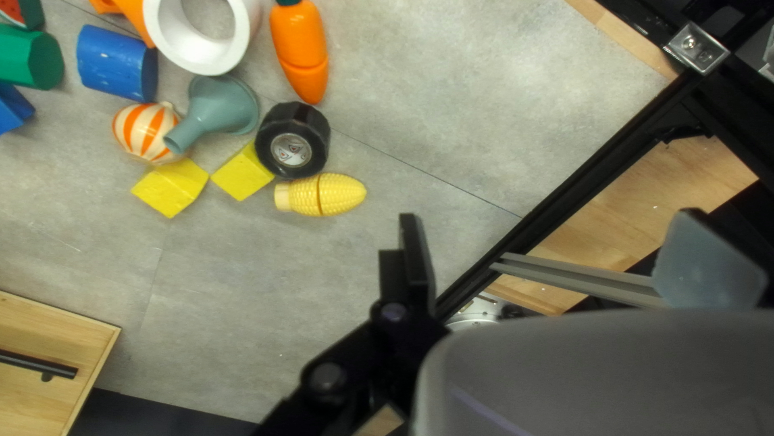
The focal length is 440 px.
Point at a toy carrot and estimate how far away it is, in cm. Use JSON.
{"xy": [302, 49], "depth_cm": 27.9}
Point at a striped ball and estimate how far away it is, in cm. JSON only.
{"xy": [144, 132], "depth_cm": 30.9}
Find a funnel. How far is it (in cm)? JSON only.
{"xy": [217, 109], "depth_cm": 32.0}
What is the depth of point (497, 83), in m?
0.33
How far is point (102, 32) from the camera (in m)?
0.29
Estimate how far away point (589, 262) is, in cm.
45.0
